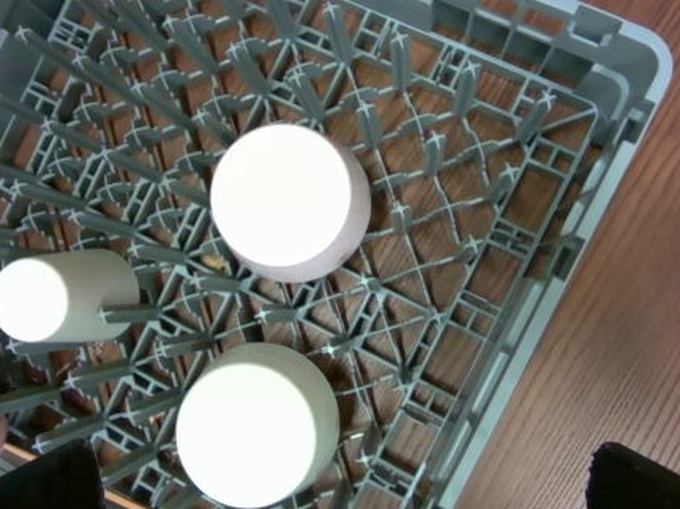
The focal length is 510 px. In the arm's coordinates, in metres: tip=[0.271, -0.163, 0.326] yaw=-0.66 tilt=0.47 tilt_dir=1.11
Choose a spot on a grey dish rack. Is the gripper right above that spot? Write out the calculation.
Grey dish rack: at (117, 85)
Where the gripper would land: (384, 335)
Gap right in the image: about -0.223 m
Gap up in the image: about 0.206 m
Image right, in the arm's axes = (cos(yaw), sin(yaw)) = (cos(-0.66), sin(-0.66)) = (0.790, -0.613)
Image up, in the arm's axes = (-sin(yaw), cos(yaw)) = (0.613, 0.790)
Move = gap right * image right + gap up * image up = -0.223 * (0.790, -0.613) + 0.206 * (0.613, 0.790) = (-0.050, 0.299) m
New position = tip + move = (0.271, -0.163) + (-0.050, 0.299) = (0.221, 0.136) m
Distance to move = sqrt((-0.050)^2 + 0.299^2) = 0.303 m
Lined up (within 0.02 m)? 0.303 >= 0.02, so no
